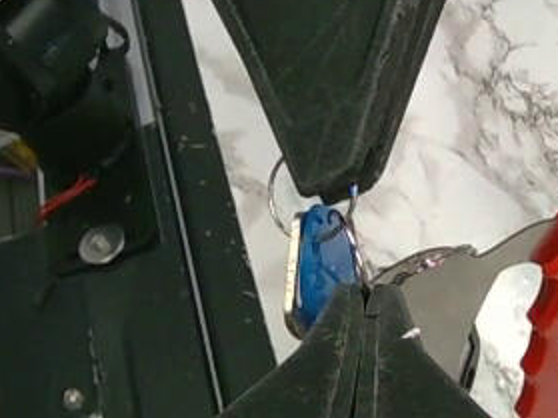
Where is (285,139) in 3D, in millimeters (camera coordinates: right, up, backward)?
(1, 13, -143)

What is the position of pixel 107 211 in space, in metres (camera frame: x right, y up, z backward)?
(-0.110, -0.001, -0.535)

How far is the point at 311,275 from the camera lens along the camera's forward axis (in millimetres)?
149

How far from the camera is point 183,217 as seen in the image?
0.524 meters

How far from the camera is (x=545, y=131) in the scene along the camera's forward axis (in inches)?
18.64

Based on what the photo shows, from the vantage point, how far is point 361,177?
0.141 m

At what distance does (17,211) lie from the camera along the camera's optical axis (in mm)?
571

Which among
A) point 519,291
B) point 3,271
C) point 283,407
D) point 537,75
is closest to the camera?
point 283,407

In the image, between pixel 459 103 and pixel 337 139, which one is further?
pixel 459 103

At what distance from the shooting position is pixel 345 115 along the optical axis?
0.138 meters

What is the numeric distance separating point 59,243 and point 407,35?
0.429m

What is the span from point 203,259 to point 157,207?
0.180 feet

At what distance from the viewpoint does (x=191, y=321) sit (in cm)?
47.2

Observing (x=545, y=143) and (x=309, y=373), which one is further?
(x=545, y=143)

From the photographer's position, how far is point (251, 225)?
1.643ft

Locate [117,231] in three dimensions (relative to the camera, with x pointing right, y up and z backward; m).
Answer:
(-0.101, -0.014, -0.522)

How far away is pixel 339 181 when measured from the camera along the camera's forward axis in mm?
139

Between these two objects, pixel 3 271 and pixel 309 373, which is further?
pixel 3 271

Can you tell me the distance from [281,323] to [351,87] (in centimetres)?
32.7

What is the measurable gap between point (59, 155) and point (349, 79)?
0.429 m

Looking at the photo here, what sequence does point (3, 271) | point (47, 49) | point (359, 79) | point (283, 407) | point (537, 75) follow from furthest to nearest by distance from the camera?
point (3, 271), point (537, 75), point (47, 49), point (359, 79), point (283, 407)

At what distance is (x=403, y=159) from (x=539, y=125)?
0.089m
